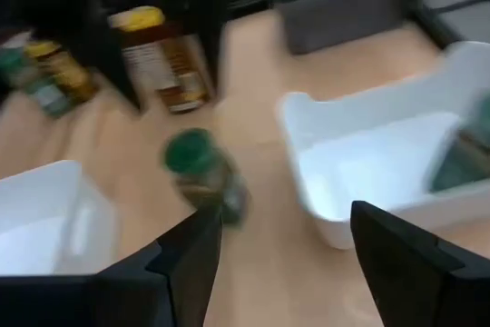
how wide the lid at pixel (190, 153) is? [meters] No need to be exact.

0.04 meters

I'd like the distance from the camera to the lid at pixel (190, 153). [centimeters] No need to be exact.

23 centimeters

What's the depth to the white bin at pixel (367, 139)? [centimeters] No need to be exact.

32 centimeters

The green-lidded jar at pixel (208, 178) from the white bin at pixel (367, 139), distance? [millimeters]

188 millimeters

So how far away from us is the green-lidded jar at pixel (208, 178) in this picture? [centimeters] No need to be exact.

23 centimeters

